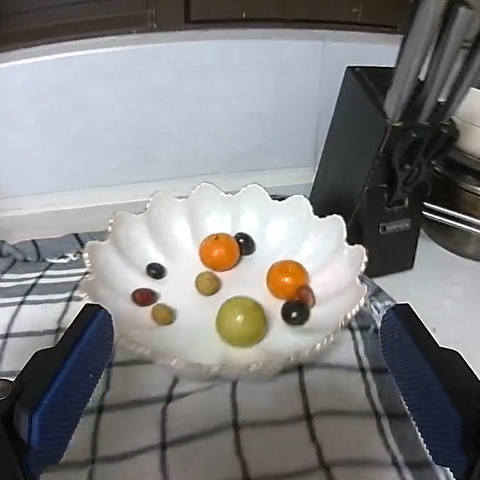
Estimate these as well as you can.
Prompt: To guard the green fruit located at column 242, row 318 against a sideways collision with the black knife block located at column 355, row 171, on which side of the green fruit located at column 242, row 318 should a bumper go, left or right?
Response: right

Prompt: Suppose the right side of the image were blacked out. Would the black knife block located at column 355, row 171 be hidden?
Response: yes

